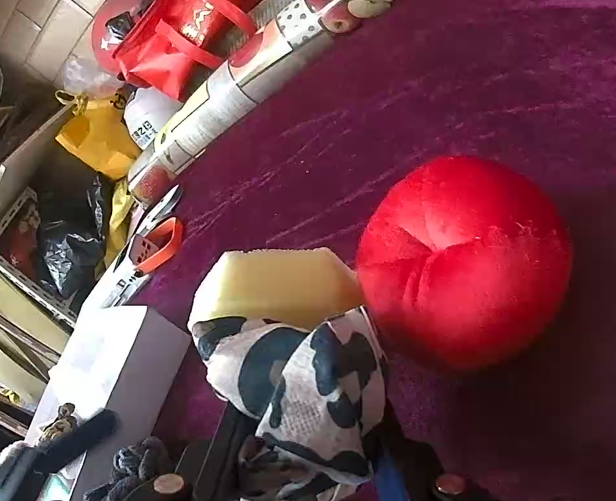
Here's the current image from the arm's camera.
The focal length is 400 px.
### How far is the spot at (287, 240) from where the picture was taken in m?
0.263

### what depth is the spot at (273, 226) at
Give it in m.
0.290

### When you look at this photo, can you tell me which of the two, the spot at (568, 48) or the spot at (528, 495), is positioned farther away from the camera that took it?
spot at (568, 48)

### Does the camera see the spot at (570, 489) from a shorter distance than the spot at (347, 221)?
Yes

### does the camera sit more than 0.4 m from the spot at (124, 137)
Yes

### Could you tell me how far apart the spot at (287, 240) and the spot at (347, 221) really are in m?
0.051

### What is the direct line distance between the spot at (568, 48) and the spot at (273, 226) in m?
0.236

